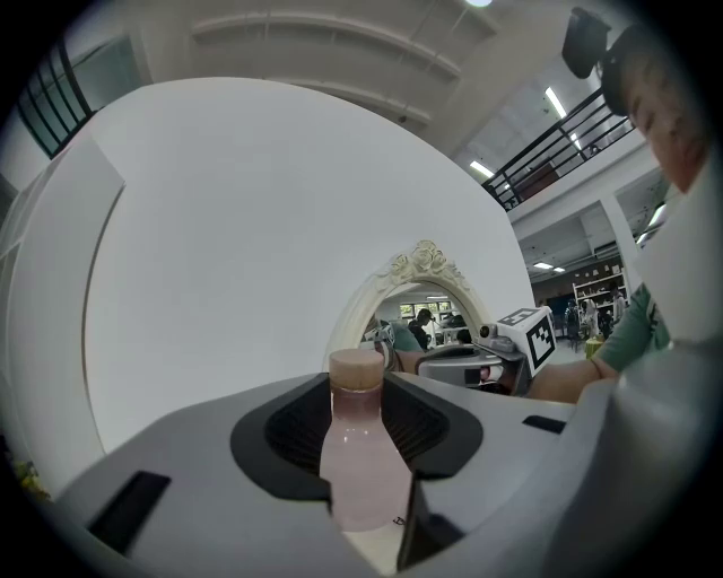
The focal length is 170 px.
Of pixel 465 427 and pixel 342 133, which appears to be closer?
pixel 465 427

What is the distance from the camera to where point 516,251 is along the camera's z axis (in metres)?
0.771

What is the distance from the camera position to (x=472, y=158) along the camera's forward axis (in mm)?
3447

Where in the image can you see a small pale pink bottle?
(359, 452)

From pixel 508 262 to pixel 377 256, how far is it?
0.742 m

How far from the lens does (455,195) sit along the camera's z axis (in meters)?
0.644

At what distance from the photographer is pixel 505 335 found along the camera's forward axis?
0.199 meters

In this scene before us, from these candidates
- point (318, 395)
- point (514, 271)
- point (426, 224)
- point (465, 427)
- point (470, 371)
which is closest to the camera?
point (465, 427)

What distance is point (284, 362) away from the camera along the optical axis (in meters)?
0.285

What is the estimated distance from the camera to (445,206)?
0.581 metres

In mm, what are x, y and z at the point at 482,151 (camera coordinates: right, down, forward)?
(3353, -3809, 3324)

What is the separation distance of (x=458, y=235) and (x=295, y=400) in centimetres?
66.3

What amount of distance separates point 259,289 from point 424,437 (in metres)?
0.340

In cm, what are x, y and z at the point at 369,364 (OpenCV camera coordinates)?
(0.5, 4.6, 10.0)

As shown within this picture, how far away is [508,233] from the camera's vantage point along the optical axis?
0.790 m

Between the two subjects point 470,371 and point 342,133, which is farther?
point 342,133

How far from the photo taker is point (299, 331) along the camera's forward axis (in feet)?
1.009

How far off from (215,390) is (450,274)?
0.588 m
